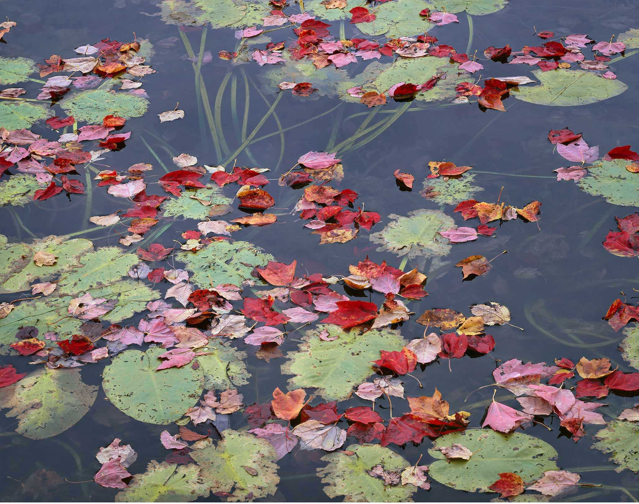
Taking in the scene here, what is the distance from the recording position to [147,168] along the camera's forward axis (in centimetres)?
268

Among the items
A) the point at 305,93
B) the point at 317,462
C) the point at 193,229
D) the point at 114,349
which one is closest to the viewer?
the point at 317,462

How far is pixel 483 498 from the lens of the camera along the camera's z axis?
1.58 metres

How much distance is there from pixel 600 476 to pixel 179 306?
4.40ft

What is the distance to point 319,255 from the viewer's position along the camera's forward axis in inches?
88.7

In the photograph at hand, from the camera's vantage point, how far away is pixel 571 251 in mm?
2217

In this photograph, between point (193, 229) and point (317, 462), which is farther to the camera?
point (193, 229)

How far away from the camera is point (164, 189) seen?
101 inches

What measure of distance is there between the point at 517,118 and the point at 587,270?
0.93m

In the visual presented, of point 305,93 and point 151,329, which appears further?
point 305,93

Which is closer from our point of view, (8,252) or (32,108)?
(8,252)

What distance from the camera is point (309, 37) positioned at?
342cm

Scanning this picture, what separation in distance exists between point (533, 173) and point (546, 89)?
2.14 ft

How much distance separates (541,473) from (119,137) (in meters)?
2.18

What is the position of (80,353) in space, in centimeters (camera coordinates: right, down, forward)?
(-74, 31, 199)

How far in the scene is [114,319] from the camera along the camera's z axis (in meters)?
2.08

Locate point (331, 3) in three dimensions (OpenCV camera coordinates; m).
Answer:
(0.07, -1.48, 3.74)

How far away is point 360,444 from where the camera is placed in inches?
67.2

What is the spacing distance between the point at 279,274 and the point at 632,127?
171cm

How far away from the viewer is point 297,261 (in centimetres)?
224

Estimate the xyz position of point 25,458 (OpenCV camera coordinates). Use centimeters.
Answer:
(-80, 56, 176)

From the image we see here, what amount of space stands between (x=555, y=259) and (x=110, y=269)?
5.10 feet

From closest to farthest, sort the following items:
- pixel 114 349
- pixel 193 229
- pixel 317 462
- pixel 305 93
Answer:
1. pixel 317 462
2. pixel 114 349
3. pixel 193 229
4. pixel 305 93
